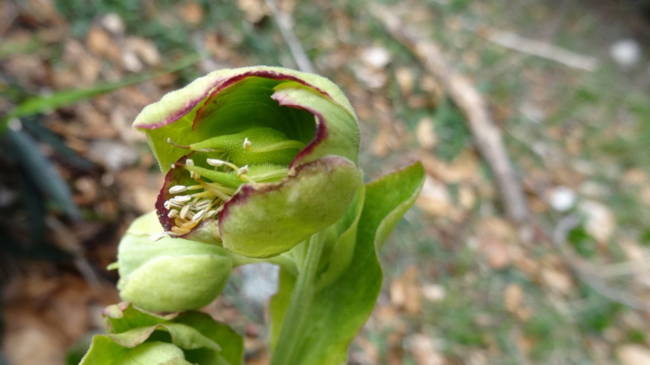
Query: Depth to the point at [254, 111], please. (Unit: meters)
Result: Around 0.080 m
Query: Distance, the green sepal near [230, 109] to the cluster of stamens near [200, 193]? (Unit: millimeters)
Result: Around 10 mm
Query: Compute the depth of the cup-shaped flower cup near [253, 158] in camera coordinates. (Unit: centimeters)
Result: Around 7.7 cm
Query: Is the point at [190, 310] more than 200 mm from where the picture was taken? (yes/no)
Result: No
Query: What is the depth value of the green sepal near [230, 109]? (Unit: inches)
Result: Around 3.1 in
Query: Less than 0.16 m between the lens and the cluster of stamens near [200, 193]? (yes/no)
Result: Yes
